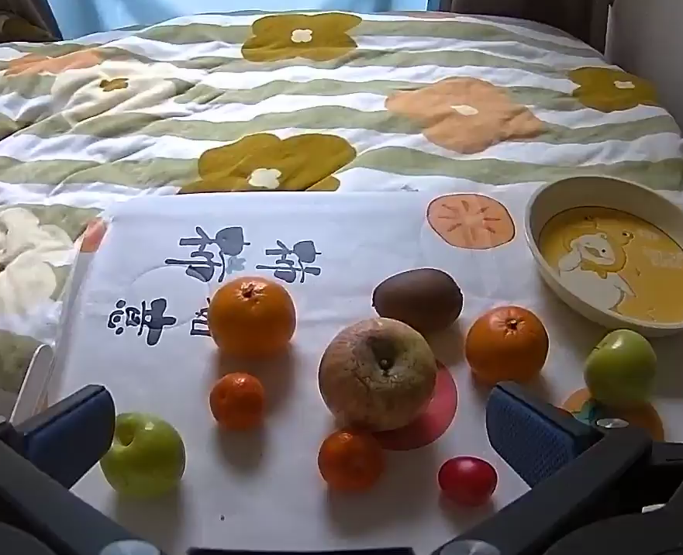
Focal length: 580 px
Tell me the distance between the white printed cloth seen at (155, 505) and pixel (115, 461). Roughly is fine.
45 millimetres
Estimate the camera's range to the big brownish apple seen at (377, 374). Roughly is fine.
336 millimetres
I need to know: is the kiwi seen at (419, 299) over 850 millimetres from the camera? Answer yes or no.
No
